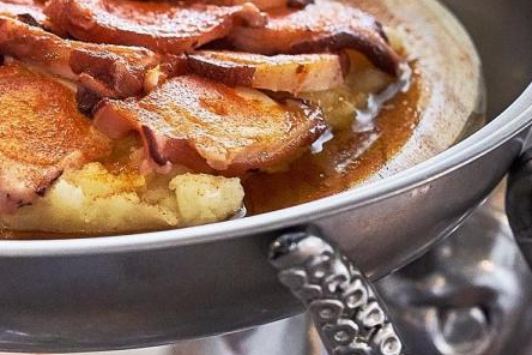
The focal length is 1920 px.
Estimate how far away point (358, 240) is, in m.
0.385
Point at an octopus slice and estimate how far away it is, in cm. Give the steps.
Position in the image: (212, 125)
Opposite edges: (95, 115), (322, 132)
Size in pixels = √((322 - 95)² + (132 - 115)²) = 228 px
Physical size ≈ 4.9 cm
Depth = focal length · physical size / size in pixels = 1920 · 4.9 / 228 = 41.3 cm
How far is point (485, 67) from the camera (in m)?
0.460
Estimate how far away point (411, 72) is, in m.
0.454
